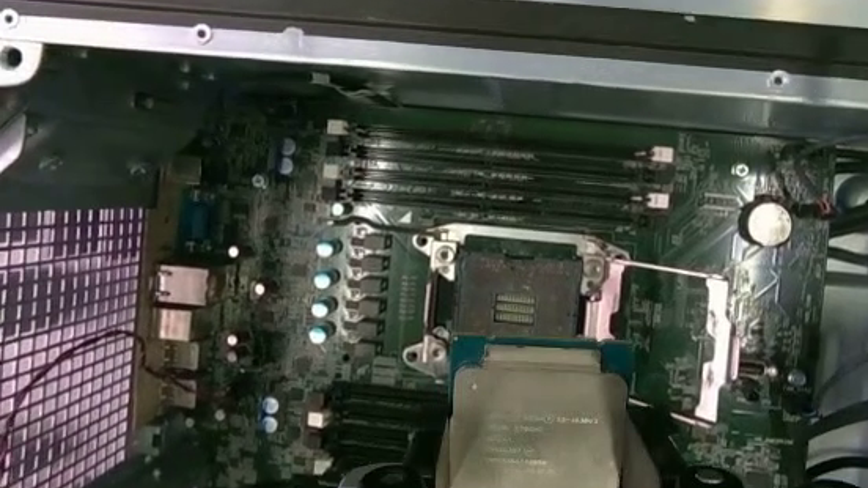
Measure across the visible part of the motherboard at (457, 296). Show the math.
Actual span ≈ 30.4 cm
Opposite edges: (159, 295), (821, 299)
Span in pixels = √((821 − 159)² + (299 − 295)²) = 662 px
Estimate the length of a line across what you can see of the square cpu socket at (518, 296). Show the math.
Actual span ≈ 5.8 cm
Opposite edges: (456, 292), (579, 301)
Span in pixels = √((579 − 456)² + (301 − 292)²) = 123 px
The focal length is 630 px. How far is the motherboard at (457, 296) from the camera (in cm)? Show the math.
Distance from the camera = focal length × actual span / span in pixels = 630 × 30.4 / 662 = 28.9 cm
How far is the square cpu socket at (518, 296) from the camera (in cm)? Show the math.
Distance from the camera = focal length × actual span / span in pixels = 630 × 5.8 / 123 = 29.7 cm
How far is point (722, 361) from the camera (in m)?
0.244
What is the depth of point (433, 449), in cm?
13.1
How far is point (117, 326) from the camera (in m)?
0.256
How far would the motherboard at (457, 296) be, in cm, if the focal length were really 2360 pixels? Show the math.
Distance from the camera = focal length × actual span / span in pixels = 2360 × 30.4 / 662 = 108.4 cm
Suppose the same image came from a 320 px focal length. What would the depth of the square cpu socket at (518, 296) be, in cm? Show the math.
Distance from the camera = focal length × actual span / span in pixels = 320 × 5.8 / 123 = 15.1 cm
